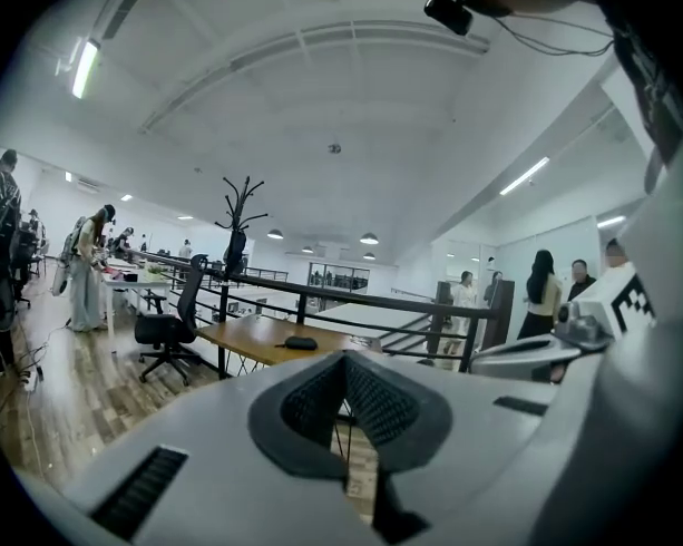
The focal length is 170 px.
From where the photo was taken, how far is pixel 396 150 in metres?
2.626

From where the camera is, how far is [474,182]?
1541mm

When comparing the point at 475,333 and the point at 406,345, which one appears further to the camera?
the point at 406,345

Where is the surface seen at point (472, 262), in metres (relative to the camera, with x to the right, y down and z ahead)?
(3.170, -0.239, 3.465)

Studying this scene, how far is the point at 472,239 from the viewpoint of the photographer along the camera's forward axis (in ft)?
11.116

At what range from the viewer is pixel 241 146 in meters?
2.798

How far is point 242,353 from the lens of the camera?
68.1 centimetres

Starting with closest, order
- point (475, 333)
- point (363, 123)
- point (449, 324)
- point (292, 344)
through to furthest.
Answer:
point (292, 344), point (475, 333), point (363, 123), point (449, 324)

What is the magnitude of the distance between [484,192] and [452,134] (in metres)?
1.335

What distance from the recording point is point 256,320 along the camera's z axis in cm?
112.4

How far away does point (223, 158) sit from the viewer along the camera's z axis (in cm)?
307.7

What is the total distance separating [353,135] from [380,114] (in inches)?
24.96

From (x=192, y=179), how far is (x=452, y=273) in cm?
670.2

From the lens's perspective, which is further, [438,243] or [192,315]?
[438,243]

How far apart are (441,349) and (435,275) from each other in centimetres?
163.3

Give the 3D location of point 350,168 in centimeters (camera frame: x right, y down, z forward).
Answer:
(20.3, -230.2, 334.2)

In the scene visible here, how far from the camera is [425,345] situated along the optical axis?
2.569m

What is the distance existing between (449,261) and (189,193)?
6.771 m

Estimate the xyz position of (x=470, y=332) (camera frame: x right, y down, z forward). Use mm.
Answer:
(1055, 493, 1145)

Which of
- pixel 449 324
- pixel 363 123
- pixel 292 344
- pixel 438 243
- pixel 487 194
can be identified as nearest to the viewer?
pixel 292 344

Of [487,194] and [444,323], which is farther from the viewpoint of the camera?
[444,323]

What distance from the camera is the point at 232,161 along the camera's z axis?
321.1 cm

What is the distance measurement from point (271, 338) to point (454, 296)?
9.769 ft
